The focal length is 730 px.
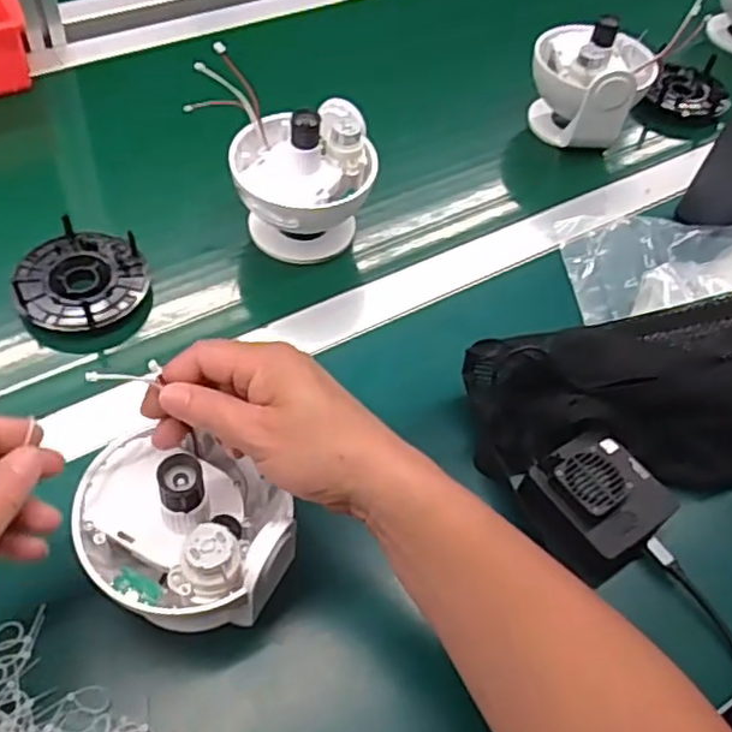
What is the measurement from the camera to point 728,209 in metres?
0.630

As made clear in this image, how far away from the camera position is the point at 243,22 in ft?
2.873

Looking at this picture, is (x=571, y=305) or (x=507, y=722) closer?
(x=507, y=722)

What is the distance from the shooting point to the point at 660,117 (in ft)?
2.527

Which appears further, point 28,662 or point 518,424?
point 518,424

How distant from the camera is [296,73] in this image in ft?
3.020

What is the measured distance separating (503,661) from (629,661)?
58mm

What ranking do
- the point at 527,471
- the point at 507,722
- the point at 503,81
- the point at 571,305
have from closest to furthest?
1. the point at 507,722
2. the point at 527,471
3. the point at 571,305
4. the point at 503,81

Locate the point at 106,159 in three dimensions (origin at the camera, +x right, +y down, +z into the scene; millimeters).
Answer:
(-315, -250, 877)

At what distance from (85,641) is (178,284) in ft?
2.057

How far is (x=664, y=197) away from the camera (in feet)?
2.206

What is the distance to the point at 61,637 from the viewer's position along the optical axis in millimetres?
427

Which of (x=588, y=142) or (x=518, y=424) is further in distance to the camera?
(x=588, y=142)

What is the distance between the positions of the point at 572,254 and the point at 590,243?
0.019m

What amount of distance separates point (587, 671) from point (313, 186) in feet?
1.304

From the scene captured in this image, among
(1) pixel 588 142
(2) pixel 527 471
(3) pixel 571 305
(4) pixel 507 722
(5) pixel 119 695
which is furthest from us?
(1) pixel 588 142

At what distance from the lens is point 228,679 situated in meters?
0.425

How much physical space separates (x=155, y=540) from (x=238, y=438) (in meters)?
0.081

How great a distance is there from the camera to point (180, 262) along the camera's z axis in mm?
979

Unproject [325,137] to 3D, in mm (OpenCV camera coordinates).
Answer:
(-33, -181, 579)

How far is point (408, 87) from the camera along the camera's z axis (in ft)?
3.032

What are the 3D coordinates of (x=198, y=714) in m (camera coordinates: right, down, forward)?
(-0.095, 0.198, 0.409)
